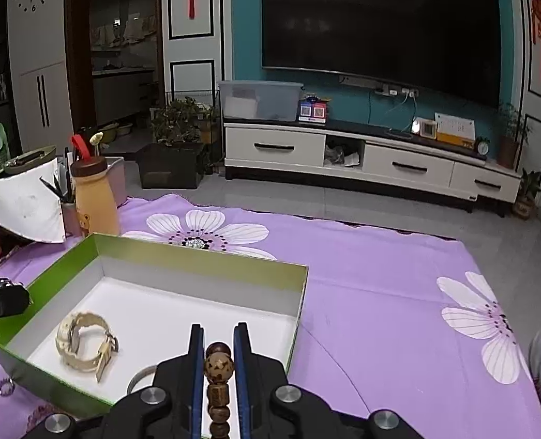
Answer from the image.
### Along the viewing direction, how far away is the surface at (260, 222)? Tell me briefly.
From where the picture was taken, the surface at (260, 222) is about 576 millimetres away.

### whether the surface at (207, 222) is farther from the viewer than the surface at (204, 274)
Reply YES or NO.
YES

### What depth does the camera see the surface at (225, 119) at? Tell me briefly.
In this image, the depth of the surface at (225, 119) is roughly 1849 millimetres.

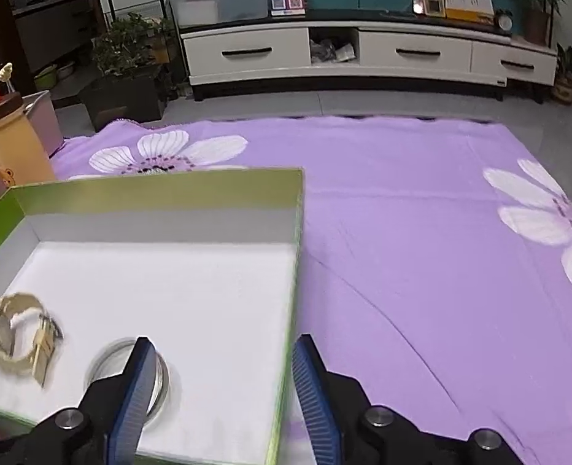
### Along the viewing direction, how far away is the surface at (253, 367)? Tell me briefly.
From where the picture was taken, the surface at (253, 367) is about 227 millimetres away.

### whether the surface at (261, 300) is farther from the viewer than the surface at (29, 15)
Reply YES or NO.
NO

### What depth does the camera see the surface at (203, 126) at? Tell me briefly.
In this image, the depth of the surface at (203, 126) is roughly 519 millimetres.

